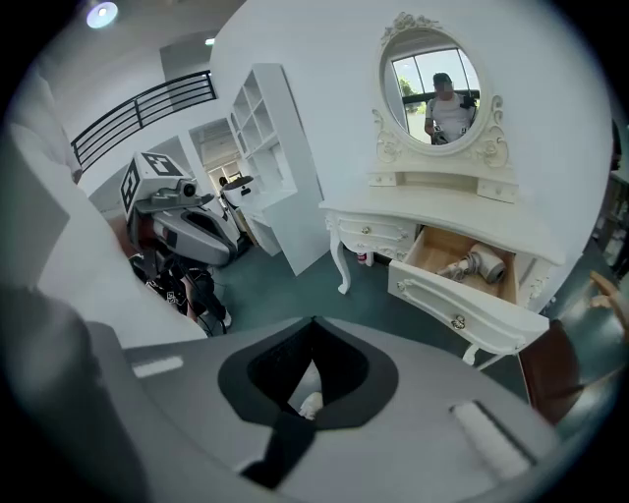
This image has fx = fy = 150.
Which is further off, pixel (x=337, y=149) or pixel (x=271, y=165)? pixel (x=271, y=165)
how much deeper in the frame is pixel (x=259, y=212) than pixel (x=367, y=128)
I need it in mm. 494
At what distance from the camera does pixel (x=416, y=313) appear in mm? 861
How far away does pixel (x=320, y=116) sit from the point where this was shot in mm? 918
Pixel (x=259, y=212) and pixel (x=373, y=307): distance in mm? 1199
